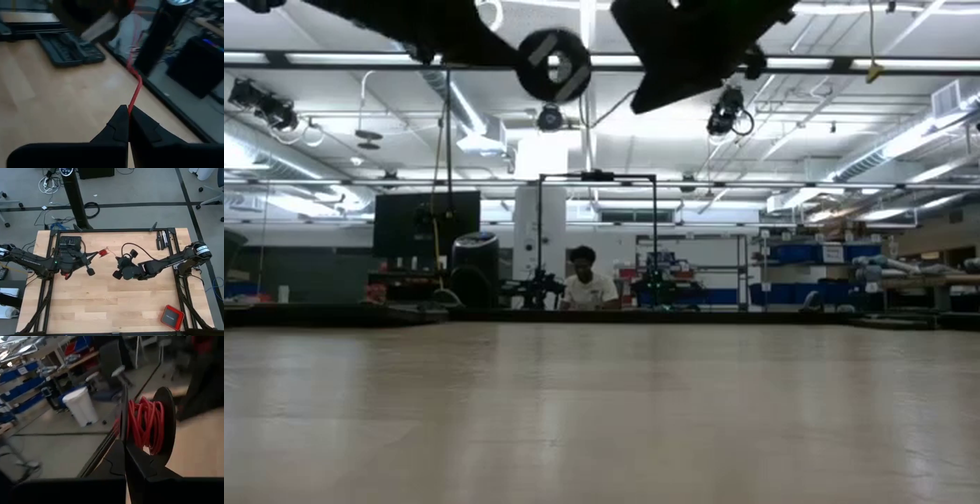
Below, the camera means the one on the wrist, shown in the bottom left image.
closest to lens, the dark round disc at (x=167, y=425) or the spot at pixel (x=11, y=470) ... dark round disc at (x=167, y=425)
relative depth the spot at pixel (x=52, y=386) wrt the spot at pixel (x=43, y=455) (meters) ... 1.18
the spot at pixel (x=72, y=394) depth (from camera) (meters) ... 2.63
the spot at pixel (x=123, y=434) camera depth (meters) ... 0.11
measured distance the dark round disc at (x=167, y=425) to the spot at pixel (x=123, y=434) (meters) ... 0.04
farther from camera (the spot at pixel (x=220, y=376) vs the spot at pixel (x=4, y=433)) ... spot at pixel (x=4, y=433)
Distance (the spot at pixel (x=4, y=433), the spot at pixel (x=220, y=376)) (meters) ... 2.60
